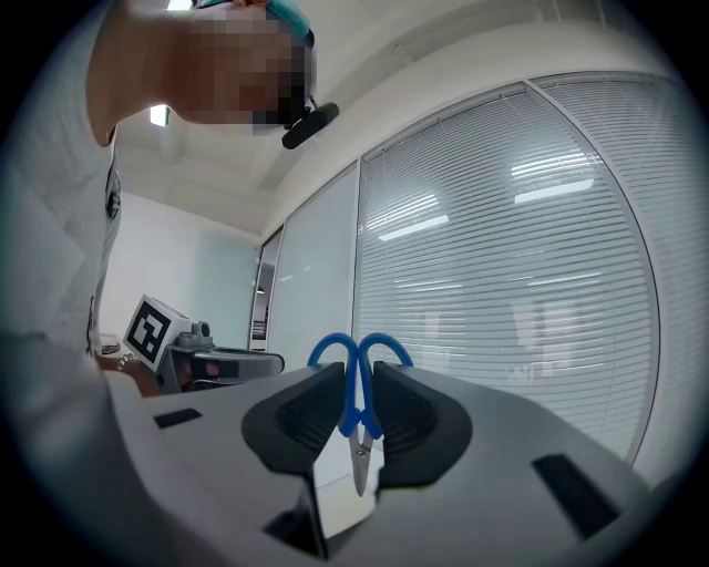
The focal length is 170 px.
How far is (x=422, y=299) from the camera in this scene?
563mm

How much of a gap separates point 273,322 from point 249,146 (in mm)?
2308

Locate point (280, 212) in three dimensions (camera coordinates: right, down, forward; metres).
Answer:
(-0.884, -0.820, 1.814)

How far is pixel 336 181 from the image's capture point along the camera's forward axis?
1.138 metres

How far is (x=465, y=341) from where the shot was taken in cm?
43.1

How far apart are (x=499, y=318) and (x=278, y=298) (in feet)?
4.698

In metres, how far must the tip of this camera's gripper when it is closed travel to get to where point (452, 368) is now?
0.500

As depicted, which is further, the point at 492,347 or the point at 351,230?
the point at 351,230

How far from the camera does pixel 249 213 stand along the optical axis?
82.33 inches

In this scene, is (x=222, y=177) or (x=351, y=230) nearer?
(x=351, y=230)

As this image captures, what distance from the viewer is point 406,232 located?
2.189ft

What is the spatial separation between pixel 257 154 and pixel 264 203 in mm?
726

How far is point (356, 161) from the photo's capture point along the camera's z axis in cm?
101.6

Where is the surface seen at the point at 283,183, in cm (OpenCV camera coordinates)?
(-106.6, -144.6, 215.9)

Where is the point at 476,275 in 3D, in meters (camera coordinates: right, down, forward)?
(0.375, -0.018, 0.450)

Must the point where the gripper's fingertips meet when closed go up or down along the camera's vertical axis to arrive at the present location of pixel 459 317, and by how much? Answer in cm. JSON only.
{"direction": "down", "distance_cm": 6.0}

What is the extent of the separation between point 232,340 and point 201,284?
0.788 m

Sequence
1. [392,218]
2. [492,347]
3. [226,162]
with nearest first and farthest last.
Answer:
[492,347]
[392,218]
[226,162]

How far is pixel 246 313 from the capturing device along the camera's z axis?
6.354ft

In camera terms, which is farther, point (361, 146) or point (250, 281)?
point (250, 281)

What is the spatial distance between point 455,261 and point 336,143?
1.546 meters

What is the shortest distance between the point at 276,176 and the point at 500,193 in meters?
2.754

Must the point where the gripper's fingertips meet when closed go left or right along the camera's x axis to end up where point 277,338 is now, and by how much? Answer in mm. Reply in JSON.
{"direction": "left", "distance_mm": 617}

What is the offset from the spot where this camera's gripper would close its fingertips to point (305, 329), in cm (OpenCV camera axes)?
(-30.2, 24.8, 88.3)

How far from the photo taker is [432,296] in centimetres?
54.0

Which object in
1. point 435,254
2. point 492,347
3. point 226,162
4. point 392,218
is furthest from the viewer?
point 226,162

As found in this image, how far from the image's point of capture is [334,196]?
109.1cm
